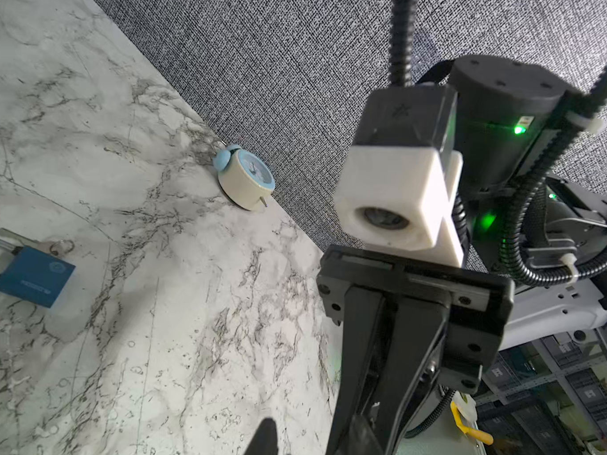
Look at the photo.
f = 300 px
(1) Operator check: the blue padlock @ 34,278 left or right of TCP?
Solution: left
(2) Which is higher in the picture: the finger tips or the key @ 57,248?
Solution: the key @ 57,248
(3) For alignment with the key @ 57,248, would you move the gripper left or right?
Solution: left
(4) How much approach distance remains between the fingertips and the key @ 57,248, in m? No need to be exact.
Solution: 0.17
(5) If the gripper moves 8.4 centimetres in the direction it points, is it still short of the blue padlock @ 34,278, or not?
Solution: yes
